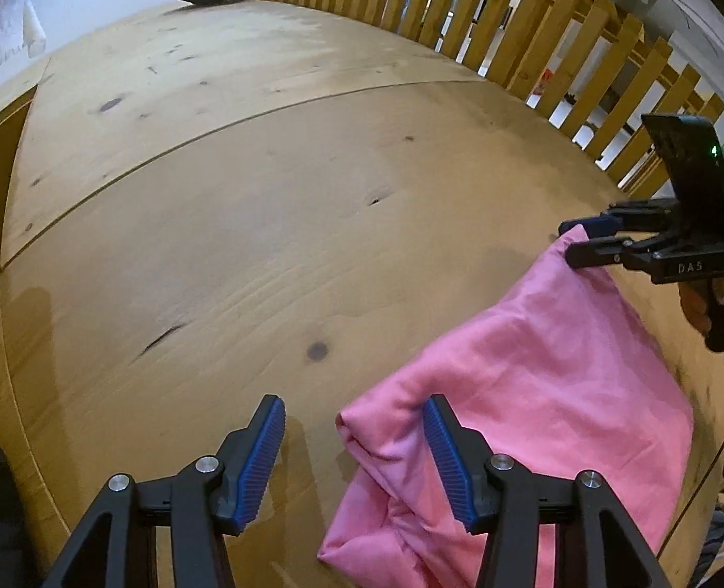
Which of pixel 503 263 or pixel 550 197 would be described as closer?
pixel 503 263

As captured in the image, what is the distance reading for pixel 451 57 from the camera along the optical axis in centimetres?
47.8

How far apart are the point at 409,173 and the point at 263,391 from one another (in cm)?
19.7

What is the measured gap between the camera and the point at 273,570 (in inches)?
3.96

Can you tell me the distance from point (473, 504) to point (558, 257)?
0.667 feet

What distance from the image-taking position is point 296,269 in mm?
179

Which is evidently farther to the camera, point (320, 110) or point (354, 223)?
point (320, 110)

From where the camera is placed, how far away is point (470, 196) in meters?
0.25

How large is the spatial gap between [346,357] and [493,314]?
8.3cm

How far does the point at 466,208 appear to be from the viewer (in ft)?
0.78

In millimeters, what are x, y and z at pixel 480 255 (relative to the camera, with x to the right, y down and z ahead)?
(85, -28, 216)

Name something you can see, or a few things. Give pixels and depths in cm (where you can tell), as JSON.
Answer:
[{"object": "slatted wooden railing", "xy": [541, 56]}, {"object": "pale knotted-wood desk", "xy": [257, 226], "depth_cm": 18.9}]

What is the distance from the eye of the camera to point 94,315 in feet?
0.45

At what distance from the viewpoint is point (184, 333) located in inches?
5.81

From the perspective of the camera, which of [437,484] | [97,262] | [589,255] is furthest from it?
[589,255]

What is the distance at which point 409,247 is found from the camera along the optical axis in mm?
205

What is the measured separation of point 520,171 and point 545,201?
4.5 centimetres

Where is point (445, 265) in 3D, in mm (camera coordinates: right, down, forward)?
(55, -19, 204)
